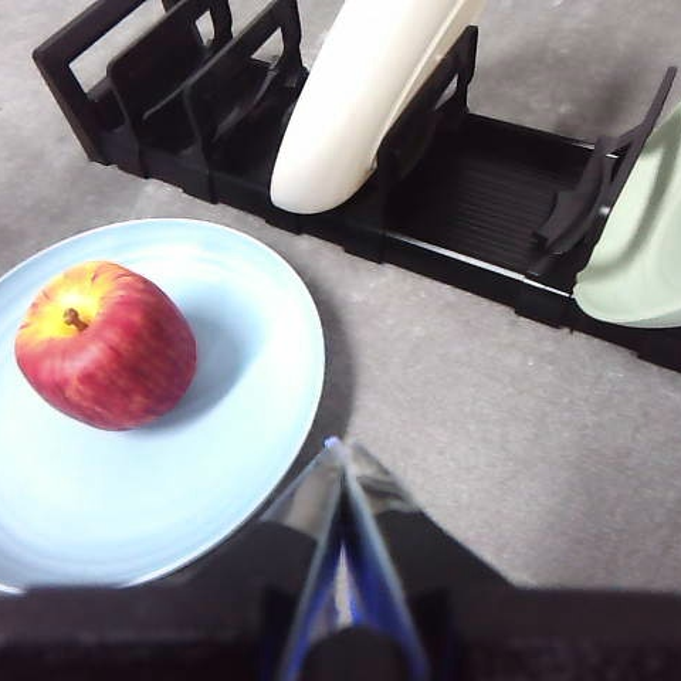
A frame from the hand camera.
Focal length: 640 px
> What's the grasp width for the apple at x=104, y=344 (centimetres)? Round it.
7 cm
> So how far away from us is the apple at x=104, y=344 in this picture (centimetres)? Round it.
26 cm
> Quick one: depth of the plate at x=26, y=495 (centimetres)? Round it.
29 cm
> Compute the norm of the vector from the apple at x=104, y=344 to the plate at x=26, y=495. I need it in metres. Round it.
0.09 m
